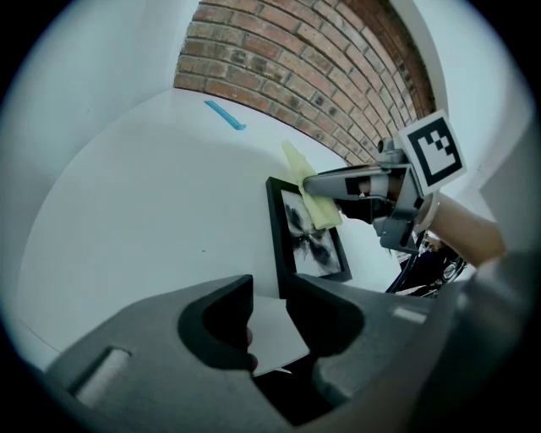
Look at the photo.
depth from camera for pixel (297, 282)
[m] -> 0.084
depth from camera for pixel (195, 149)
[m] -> 0.160
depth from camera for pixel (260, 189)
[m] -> 0.177
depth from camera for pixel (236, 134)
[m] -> 0.231
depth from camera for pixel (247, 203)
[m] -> 0.153
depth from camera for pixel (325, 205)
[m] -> 0.180
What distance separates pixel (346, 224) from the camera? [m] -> 0.241
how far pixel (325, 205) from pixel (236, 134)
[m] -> 0.220
